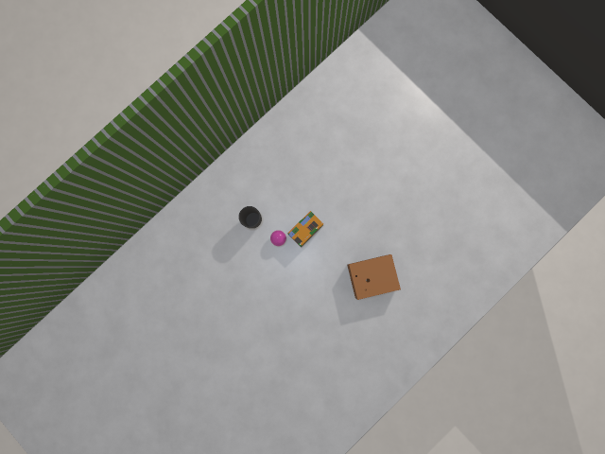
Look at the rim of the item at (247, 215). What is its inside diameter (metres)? 0.047 meters
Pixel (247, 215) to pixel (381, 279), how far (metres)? 0.366 meters
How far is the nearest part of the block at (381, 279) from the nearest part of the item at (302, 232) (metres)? 0.111 meters
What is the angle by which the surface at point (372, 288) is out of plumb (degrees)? 90 deg
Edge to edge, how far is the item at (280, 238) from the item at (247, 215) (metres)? 0.037 meters
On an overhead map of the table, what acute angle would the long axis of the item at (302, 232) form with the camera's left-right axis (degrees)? 45 deg
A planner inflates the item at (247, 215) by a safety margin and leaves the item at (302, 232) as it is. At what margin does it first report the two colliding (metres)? 0.071 meters
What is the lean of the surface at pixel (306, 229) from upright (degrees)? 90 deg
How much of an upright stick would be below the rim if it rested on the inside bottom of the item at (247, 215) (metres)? 0.067 meters
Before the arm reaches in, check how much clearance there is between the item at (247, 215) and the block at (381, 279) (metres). 0.236 meters
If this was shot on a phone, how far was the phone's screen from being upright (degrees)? 84 deg
